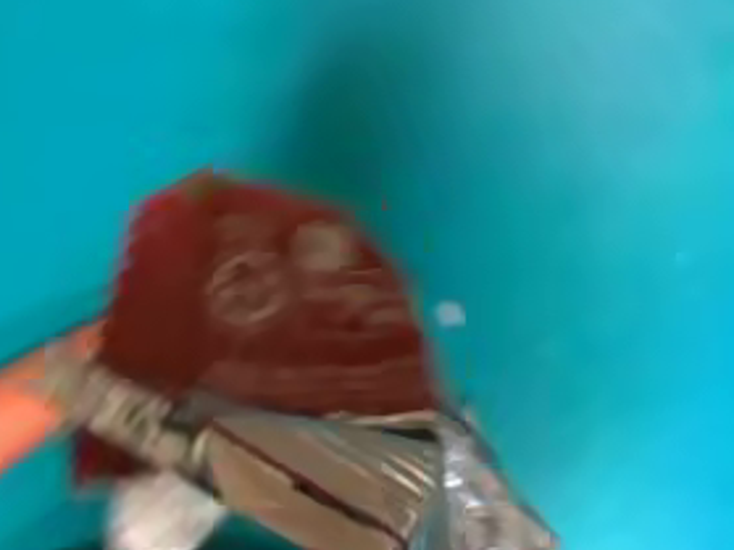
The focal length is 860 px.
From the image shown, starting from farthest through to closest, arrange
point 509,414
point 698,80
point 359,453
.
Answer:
point 509,414, point 698,80, point 359,453

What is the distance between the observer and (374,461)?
4.26 inches

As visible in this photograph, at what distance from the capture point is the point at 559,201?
22.0 centimetres

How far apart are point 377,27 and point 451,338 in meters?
0.08

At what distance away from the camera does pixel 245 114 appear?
22.3 centimetres

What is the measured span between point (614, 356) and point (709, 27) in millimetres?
84

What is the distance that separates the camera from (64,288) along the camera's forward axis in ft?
0.78

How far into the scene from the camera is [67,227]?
23.4 centimetres

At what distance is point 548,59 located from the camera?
0.21 metres

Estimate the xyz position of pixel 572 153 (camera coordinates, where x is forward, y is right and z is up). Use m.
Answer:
(0.217, 0.052, 0.030)

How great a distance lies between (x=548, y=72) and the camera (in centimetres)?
21.4

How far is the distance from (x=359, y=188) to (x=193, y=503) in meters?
0.09

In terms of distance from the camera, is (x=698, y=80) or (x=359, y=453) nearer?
(x=359, y=453)

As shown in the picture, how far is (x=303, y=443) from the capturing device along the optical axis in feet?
0.36

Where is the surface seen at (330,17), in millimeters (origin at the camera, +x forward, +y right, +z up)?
(216, -9, 63)

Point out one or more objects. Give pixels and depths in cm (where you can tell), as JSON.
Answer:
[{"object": "shiny red wrapper", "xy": [256, 306]}, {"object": "small white crumpled scrap", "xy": [153, 514], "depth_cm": 22.0}]

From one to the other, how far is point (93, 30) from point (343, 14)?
2.51 inches

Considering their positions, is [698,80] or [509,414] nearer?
[698,80]
